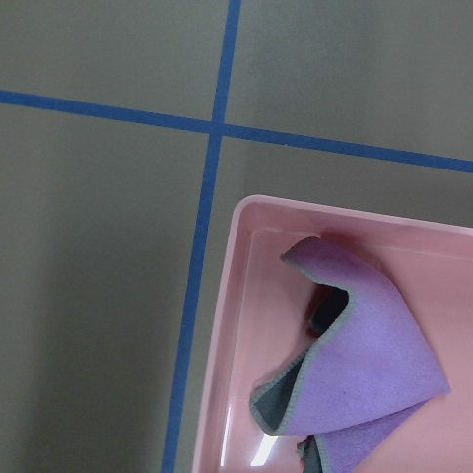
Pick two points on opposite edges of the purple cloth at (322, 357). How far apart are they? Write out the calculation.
Physical size ≈ 14.1 cm
Endpoints: (253, 414), (400, 295)
Size in the image = √((400 − 253)² + (414 − 295)²) = 189 px
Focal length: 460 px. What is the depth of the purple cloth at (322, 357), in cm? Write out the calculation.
Distance from the camera = focal length × physical size ÷ size in the image = 460 × 14.1 ÷ 189 = 34.3 cm
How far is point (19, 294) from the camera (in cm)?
34.5
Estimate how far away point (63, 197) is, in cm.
35.3
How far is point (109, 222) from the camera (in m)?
0.355
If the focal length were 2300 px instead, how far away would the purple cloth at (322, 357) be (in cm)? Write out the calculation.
Distance from the camera = focal length × physical size ÷ size in the image = 2300 × 14.1 ÷ 189 = 171.6 cm
